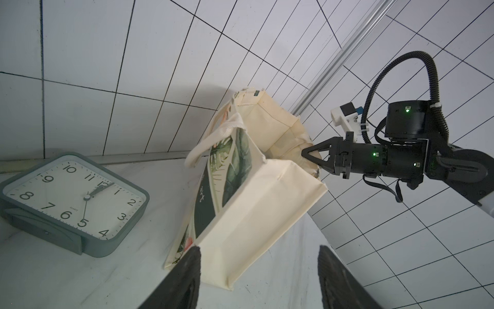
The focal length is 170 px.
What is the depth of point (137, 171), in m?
0.36
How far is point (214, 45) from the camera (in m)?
0.34
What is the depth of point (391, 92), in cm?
54.5
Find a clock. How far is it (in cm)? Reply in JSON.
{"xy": [69, 201], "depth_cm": 24.3}
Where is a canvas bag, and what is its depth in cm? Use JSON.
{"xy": [261, 186], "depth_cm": 18.3}
